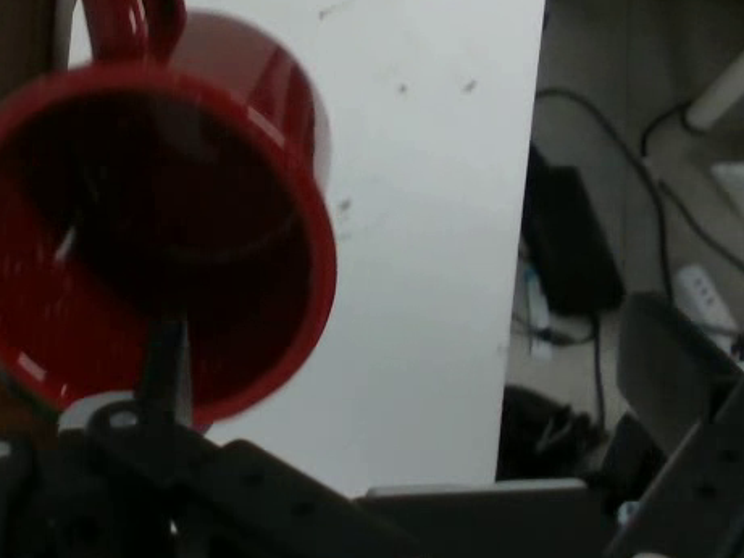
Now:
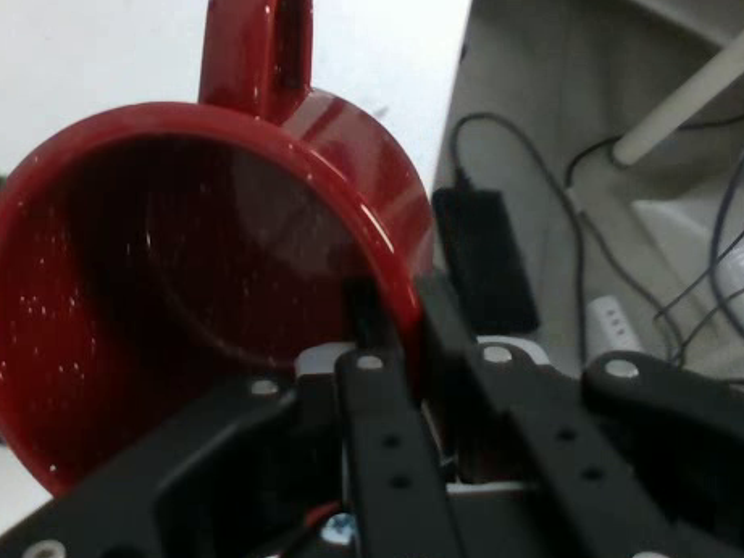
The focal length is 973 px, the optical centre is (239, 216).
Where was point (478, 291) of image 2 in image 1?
[561, 267]
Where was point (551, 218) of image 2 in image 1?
[629, 190]
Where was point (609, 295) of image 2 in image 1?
[695, 264]
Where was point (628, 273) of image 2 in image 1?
[713, 240]
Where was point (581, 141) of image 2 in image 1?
[654, 109]
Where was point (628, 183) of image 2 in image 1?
[705, 147]
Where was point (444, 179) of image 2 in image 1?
hidden
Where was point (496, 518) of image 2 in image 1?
on the gripper
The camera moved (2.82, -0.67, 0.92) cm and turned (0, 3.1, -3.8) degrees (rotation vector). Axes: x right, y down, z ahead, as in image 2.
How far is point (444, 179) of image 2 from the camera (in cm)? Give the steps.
Same point in image 1: hidden, so can't triangulate
Depth by eye ≈ 136.6 cm
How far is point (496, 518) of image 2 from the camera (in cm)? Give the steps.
Same point in image 1: it moves with the camera, so can't triangulate
Depth by eye ≈ 11.3 cm
